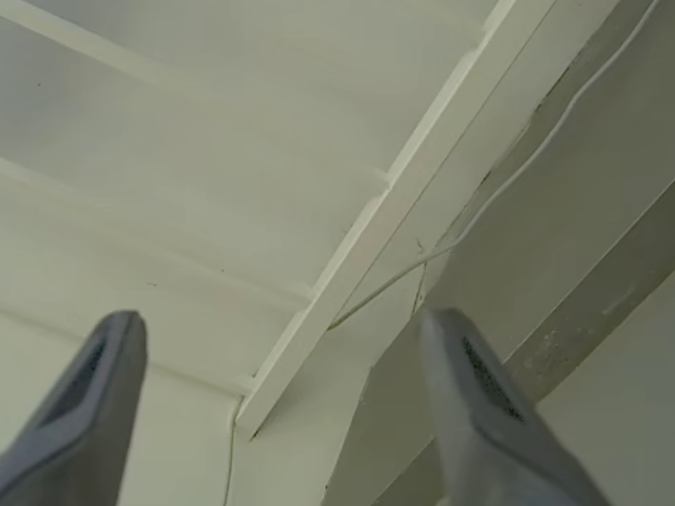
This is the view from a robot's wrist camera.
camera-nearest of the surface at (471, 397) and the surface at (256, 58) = The surface at (471, 397)
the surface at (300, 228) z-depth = 1.03 m
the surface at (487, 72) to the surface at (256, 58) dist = 0.35 m
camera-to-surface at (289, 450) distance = 1.02 m
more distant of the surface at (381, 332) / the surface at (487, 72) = The surface at (381, 332)
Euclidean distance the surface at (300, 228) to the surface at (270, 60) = 0.24 m
